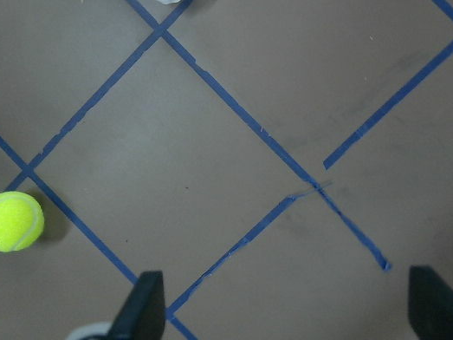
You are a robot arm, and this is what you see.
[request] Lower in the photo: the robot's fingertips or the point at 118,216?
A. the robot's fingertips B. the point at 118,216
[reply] A
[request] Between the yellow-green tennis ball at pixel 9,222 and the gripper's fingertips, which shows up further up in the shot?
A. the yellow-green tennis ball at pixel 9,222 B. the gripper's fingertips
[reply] A
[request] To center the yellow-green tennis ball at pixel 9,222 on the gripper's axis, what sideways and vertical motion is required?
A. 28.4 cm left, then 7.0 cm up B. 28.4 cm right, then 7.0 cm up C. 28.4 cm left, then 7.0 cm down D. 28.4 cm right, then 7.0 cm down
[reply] C
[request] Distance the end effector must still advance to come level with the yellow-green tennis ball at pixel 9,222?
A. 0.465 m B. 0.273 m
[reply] B
